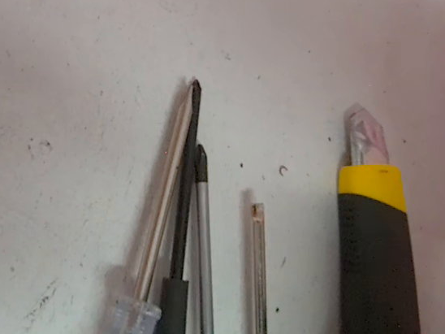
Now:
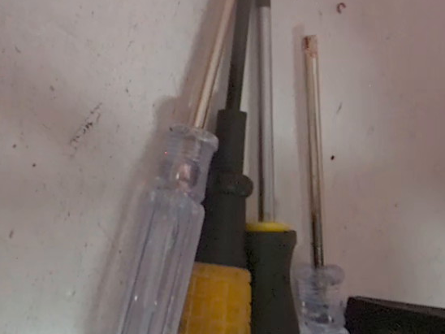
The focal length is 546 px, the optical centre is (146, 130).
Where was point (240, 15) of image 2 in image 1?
[181, 190]
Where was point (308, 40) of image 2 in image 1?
[254, 202]
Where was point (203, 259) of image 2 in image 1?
out of view
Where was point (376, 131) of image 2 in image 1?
[319, 281]
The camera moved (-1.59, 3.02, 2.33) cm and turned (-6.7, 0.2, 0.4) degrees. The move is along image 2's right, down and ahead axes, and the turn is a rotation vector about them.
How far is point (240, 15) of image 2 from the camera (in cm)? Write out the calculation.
Match in image 1: (181, 190)
Lens distortion: small, but non-square pixels can throw off triangulation
Estimated depth ≈ 16.9 cm
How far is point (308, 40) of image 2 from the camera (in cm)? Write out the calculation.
Match in image 1: (254, 202)
Lens distortion: small, but non-square pixels can throw off triangulation
Estimated depth ≈ 18.5 cm
